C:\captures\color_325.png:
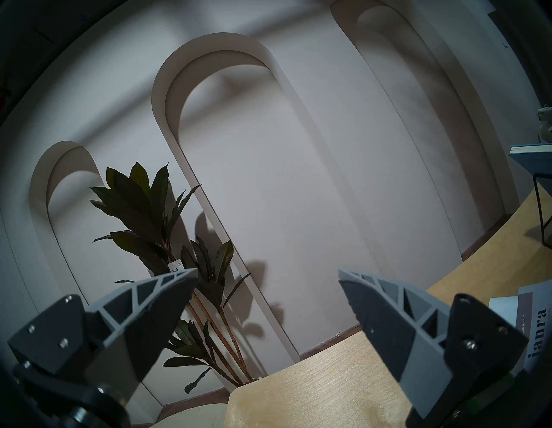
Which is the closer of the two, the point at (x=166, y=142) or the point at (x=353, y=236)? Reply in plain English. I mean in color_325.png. Of the point at (x=166, y=142) and the point at (x=353, y=236), the lower depth value goes to the point at (x=166, y=142).
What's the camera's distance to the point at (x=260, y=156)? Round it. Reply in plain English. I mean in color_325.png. From the lens, the point at (x=260, y=156) is about 1.4 m away.
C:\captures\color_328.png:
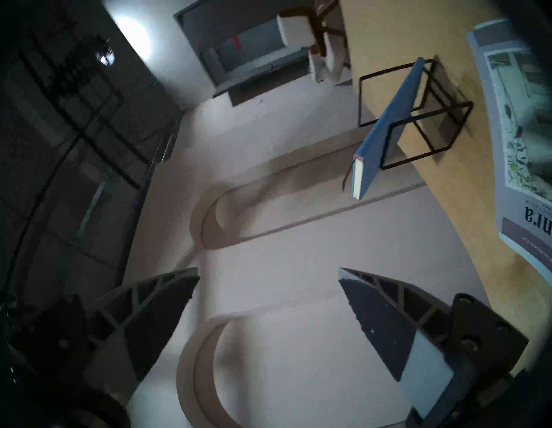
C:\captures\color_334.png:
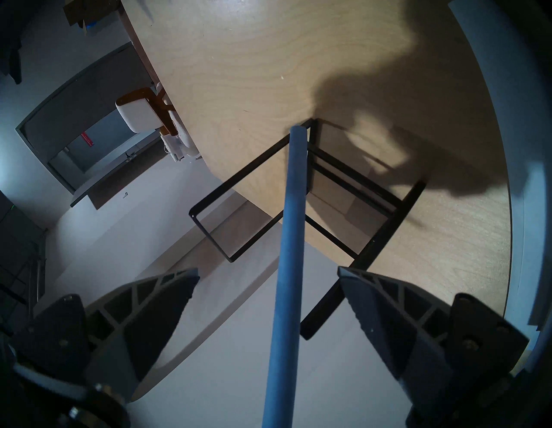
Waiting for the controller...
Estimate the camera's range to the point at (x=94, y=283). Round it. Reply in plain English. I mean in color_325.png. The distance between the lens and the point at (x=94, y=283) is 1.4 m.
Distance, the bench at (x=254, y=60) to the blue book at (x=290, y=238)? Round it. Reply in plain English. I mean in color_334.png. The distance separating the bench at (x=254, y=60) and the blue book at (x=290, y=238) is roughly 0.2 m.
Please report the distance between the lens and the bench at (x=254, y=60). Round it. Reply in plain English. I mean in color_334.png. The distance from the camera to the bench at (x=254, y=60) is 0.2 m.
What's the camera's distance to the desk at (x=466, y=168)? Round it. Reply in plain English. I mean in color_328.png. The desk at (x=466, y=168) appears at a camera distance of 0.3 m.
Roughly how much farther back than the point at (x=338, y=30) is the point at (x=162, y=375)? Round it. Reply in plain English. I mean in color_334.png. The depth gap between the point at (x=338, y=30) and the farther point at (x=162, y=375) is 1.1 m.
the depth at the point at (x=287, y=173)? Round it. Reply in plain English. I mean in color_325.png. The camera sees the point at (x=287, y=173) at a depth of 1.4 m.
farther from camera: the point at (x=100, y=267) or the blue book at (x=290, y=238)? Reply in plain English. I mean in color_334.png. Of the point at (x=100, y=267) and the blue book at (x=290, y=238), the more remote from the camera is the point at (x=100, y=267).
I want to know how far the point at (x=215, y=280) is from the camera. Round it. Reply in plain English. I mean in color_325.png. The scene depth at the point at (x=215, y=280) is 1.1 m.
